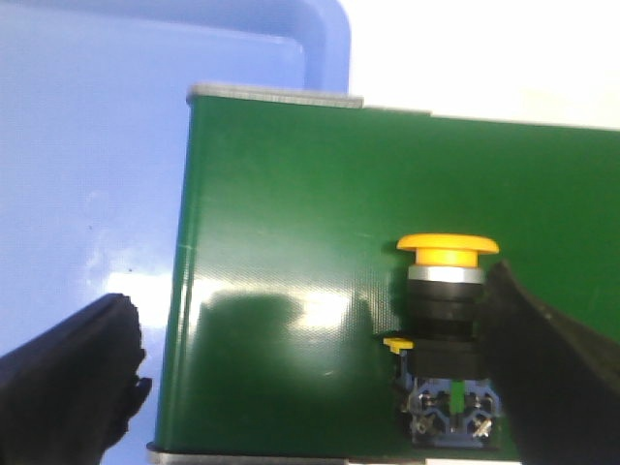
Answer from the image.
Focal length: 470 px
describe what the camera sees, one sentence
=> A black item with an orange cap and a clear bluish base is on a green belt-like surface, with a blue tray to the left and dark gripper fingers at the lower edges.
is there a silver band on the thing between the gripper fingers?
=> Yes, there's a silver band near its top.
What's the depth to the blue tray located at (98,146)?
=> 27 centimetres or so.
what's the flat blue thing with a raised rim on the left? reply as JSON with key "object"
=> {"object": "tray"}
